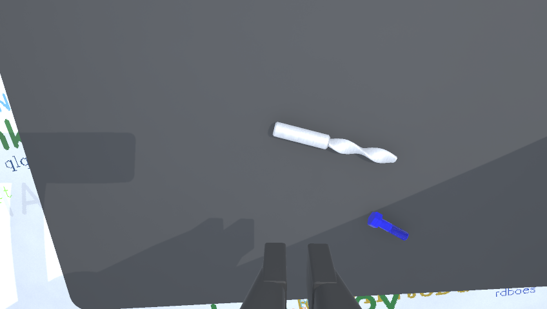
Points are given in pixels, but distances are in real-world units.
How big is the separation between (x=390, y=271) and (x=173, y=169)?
0.16 meters

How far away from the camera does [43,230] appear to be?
262mm

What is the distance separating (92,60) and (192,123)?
0.07 m

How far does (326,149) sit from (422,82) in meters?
0.07

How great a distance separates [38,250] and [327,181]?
21.4 centimetres

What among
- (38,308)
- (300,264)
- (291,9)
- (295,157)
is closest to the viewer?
(291,9)

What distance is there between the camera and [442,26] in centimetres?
20.9

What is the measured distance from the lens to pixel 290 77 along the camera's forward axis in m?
0.22

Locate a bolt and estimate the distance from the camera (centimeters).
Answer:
(386, 225), 23.8 centimeters

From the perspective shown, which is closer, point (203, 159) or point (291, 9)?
point (291, 9)

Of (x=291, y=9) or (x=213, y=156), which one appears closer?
(x=291, y=9)

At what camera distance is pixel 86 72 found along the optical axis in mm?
227

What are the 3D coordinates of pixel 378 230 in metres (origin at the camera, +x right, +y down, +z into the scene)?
(0.070, 0.051, 0.248)

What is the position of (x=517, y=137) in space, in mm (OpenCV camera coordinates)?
(148, -10, 224)

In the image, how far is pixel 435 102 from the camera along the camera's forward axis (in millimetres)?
221

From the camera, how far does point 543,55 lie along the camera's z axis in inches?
8.27

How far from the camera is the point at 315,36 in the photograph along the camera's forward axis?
0.21 m

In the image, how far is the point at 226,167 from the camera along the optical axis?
0.789 feet
